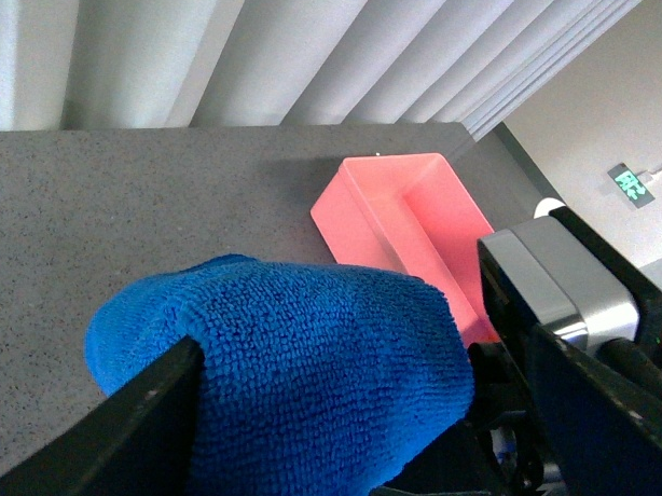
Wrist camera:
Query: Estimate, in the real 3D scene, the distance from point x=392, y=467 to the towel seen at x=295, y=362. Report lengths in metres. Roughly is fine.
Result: 0.04 m
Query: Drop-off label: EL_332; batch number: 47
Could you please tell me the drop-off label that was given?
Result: The drop-off label is EL_332.
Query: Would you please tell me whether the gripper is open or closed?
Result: Partly open, around the cloth
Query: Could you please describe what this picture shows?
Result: A wrist-camera view shows a bright blue towel close to the camera, with a pink open container on a dark grey speckled surface and a pale curtain behind it.
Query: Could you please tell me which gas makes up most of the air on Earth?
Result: Nitrogen makes up most of the air on Earth.
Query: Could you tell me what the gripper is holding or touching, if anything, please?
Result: A blue towel
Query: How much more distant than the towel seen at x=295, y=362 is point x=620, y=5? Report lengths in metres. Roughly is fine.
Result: 0.88 m
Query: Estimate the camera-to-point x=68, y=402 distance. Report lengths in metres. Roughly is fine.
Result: 0.33 m
